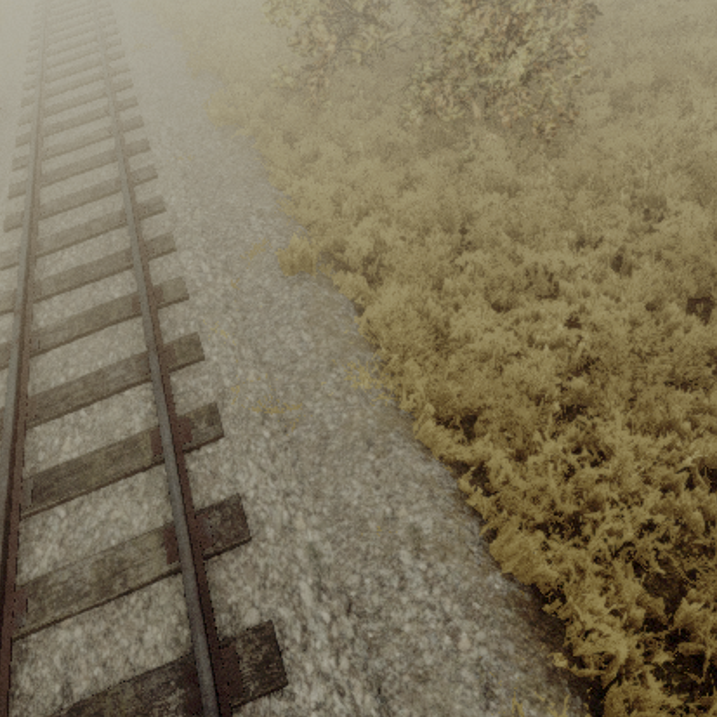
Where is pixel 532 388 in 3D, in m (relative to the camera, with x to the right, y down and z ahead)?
(1.62, 0.24, 5.53)

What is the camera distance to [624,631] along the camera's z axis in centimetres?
425

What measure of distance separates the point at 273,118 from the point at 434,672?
9222 mm

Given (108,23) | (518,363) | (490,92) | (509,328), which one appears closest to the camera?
(518,363)

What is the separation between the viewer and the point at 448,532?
15.3 ft

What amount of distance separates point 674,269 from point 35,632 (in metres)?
6.89

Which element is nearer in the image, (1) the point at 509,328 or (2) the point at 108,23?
(1) the point at 509,328

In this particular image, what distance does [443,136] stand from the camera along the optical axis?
8.34m

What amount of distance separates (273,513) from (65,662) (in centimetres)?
183

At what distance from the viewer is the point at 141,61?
11.9 meters

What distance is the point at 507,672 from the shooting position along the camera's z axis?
403 centimetres

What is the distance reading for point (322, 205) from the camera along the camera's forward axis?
7.63 meters

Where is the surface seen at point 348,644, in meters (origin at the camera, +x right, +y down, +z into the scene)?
(-0.10, 1.98, 4.14)

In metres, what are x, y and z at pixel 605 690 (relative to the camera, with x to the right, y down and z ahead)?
(1.67, 2.25, 4.28)

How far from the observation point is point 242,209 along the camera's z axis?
25.4 ft

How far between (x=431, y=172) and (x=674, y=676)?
5991 millimetres

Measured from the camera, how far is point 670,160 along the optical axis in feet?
23.4

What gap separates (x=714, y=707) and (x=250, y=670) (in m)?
2.89

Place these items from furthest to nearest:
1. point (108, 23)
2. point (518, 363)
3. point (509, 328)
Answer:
point (108, 23) → point (509, 328) → point (518, 363)

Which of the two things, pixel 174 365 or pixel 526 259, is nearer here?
pixel 174 365

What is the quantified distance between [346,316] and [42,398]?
3.42m

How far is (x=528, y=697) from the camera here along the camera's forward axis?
3.95 m

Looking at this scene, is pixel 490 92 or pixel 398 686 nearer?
pixel 398 686
